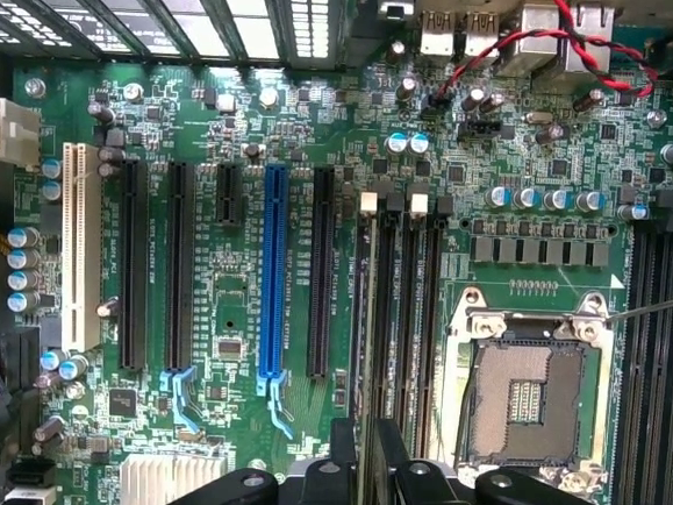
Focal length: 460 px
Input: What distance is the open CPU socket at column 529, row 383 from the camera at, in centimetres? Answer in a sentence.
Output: From the viewpoint of this photo, the open CPU socket at column 529, row 383 is 20.7 centimetres away.
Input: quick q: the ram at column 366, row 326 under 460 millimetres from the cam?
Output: Yes
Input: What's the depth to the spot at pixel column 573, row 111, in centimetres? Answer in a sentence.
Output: The estimated depth of the spot at pixel column 573, row 111 from the camera is 20.3 centimetres.
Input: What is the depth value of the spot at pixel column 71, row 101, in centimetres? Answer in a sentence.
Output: The depth of the spot at pixel column 71, row 101 is 19.6 centimetres.
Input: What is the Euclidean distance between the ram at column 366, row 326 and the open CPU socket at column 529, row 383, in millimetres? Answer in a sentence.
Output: The Euclidean distance from the ram at column 366, row 326 to the open CPU socket at column 529, row 383 measures 79 millimetres.
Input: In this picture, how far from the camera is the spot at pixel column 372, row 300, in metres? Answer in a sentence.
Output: The spot at pixel column 372, row 300 has a depth from the camera of 0.201 metres.
